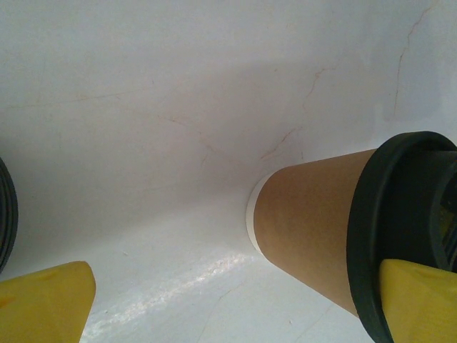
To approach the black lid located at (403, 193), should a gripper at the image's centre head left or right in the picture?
right
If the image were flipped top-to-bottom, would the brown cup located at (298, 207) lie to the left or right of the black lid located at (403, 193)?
left
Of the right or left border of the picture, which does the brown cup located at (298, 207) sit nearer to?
right
